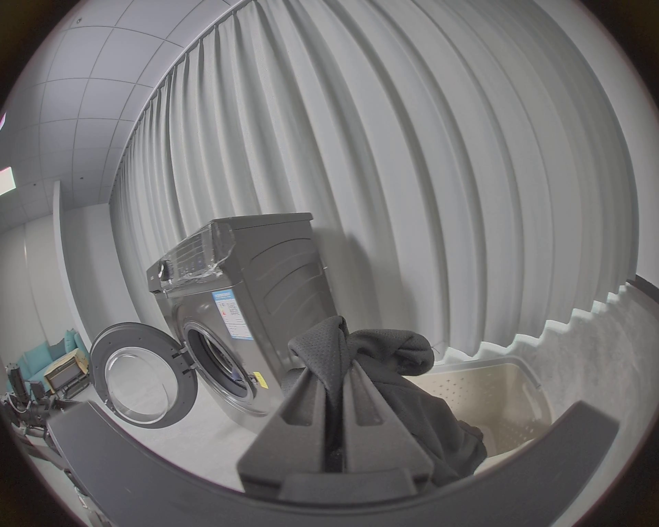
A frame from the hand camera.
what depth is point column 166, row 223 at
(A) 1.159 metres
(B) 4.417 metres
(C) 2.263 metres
A
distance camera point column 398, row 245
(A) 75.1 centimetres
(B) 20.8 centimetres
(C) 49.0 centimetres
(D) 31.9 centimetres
A
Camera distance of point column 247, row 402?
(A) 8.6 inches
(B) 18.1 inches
B
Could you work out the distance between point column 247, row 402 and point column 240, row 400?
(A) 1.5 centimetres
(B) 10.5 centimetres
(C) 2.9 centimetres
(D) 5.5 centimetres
D
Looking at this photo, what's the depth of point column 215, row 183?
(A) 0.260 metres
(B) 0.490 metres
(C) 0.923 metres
C
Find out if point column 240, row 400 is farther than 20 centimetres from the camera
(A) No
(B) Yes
B
